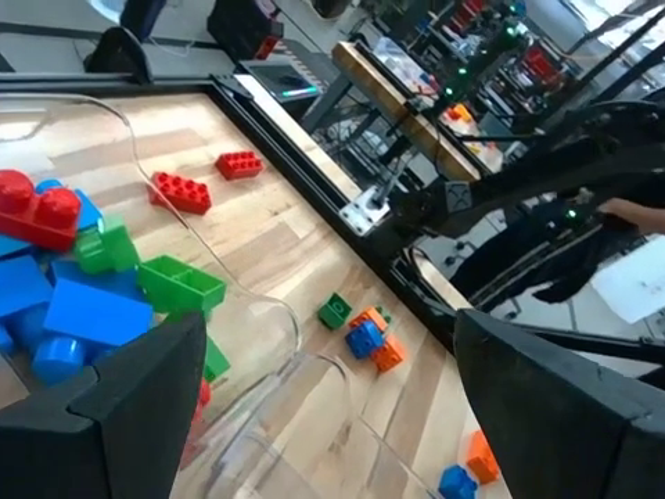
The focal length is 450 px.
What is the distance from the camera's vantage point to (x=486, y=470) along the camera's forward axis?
1.715ft

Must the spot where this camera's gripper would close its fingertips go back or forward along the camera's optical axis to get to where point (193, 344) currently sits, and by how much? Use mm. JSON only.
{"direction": "back", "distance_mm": 19}

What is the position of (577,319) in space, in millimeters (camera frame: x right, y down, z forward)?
(2279, 659, 4391)

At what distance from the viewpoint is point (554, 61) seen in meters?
4.526

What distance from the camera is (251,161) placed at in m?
0.608

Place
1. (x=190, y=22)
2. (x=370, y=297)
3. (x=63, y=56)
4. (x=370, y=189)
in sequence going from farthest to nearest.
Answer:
(x=190, y=22)
(x=63, y=56)
(x=370, y=189)
(x=370, y=297)

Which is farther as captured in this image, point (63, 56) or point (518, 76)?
point (518, 76)

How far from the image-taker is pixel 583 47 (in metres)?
4.561

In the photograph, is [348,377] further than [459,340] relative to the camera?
Yes

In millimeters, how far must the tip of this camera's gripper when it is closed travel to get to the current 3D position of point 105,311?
215

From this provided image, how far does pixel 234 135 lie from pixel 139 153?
0.645 ft

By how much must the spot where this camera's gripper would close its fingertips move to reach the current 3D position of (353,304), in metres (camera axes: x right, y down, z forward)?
(0.026, 0.052, 0.482)

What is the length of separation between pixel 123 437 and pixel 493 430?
7.0 cm

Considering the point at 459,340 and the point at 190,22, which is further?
the point at 190,22

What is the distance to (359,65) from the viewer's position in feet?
5.348

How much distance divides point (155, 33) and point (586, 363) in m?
3.130

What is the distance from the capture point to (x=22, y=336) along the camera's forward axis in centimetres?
25.6

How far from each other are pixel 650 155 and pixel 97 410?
1.805 ft

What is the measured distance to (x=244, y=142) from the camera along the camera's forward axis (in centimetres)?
67.4

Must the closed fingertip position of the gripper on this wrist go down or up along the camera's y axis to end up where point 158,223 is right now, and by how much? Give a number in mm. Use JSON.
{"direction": "up", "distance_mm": 46}

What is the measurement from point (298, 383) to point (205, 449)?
0.126 metres

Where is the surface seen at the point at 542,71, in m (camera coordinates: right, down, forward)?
(2.048, -1.749, 4.590)

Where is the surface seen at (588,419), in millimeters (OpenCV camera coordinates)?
(37, 25, 69)

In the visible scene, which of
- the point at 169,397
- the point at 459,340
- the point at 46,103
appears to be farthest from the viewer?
the point at 46,103

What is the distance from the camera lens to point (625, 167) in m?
0.491

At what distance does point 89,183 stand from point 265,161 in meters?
0.303

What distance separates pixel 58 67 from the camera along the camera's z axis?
1.878 metres
